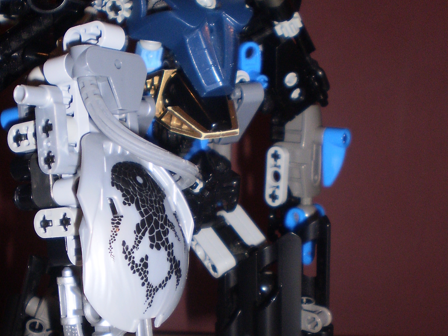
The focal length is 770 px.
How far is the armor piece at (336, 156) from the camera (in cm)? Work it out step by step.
Edge pixels: (335, 128), (329, 186)
Actual size ~ 2.3 cm
Size in the image = sqrt((335 - 329)**2 + (186 - 128)**2) = 58 px
Depth = focal length * actual size / size in the image = 770 * 2.3 / 58 = 30.5 cm
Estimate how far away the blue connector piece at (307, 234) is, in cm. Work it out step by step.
Edge pixels: (320, 205), (303, 264)
Actual size ~ 2.5 cm
Size in the image = sqrt((320 - 303)**2 + (264 - 205)**2) = 61 px
Depth = focal length * actual size / size in the image = 770 * 2.5 / 61 = 31.6 cm
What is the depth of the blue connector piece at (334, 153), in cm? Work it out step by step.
Edge pixels: (334, 127), (328, 186)
Actual size ~ 2.3 cm
Size in the image = sqrt((334 - 328)**2 + (186 - 127)**2) = 59 px
Depth = focal length * actual size / size in the image = 770 * 2.3 / 59 = 30.0 cm
